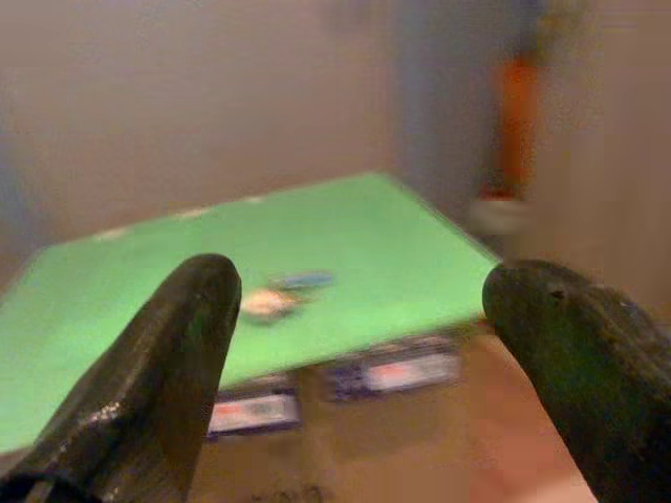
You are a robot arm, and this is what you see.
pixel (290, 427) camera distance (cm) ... 39
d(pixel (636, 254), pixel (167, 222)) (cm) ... 86
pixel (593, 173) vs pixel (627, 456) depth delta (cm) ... 72
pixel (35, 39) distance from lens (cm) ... 86
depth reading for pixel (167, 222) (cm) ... 81
